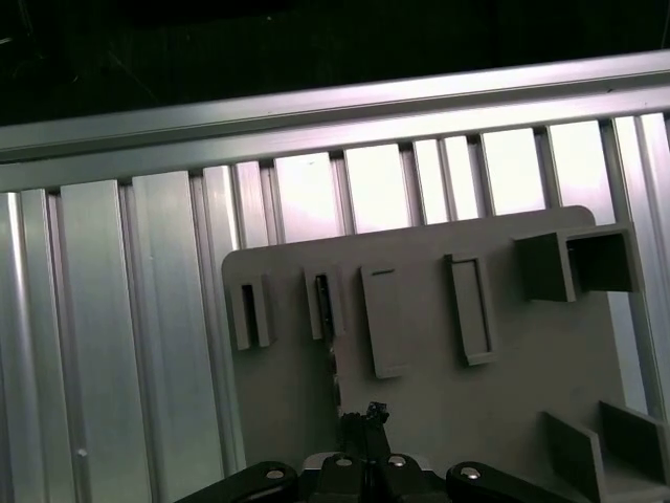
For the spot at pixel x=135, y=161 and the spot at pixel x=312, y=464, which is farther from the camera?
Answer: The spot at pixel x=135, y=161
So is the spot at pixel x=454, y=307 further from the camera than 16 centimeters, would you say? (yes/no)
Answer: Yes
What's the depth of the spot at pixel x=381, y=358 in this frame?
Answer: 21.0 centimeters
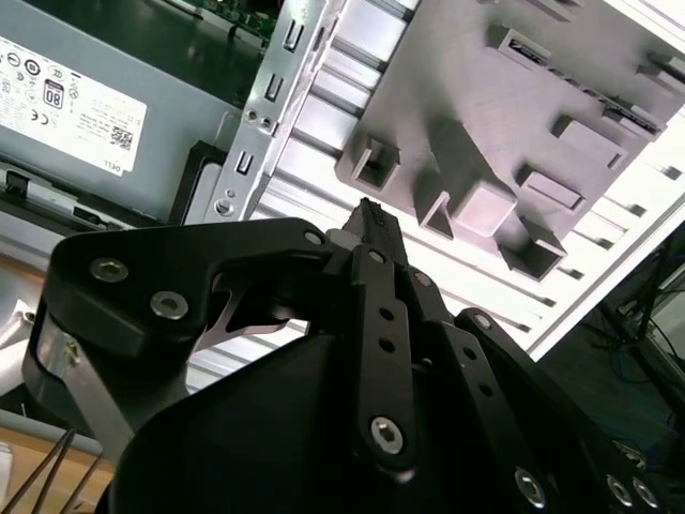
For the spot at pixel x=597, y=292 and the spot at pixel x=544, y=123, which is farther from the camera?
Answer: The spot at pixel x=597, y=292
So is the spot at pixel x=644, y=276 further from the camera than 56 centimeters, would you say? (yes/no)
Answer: Yes
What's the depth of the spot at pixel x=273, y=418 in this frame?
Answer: 6.6 centimeters
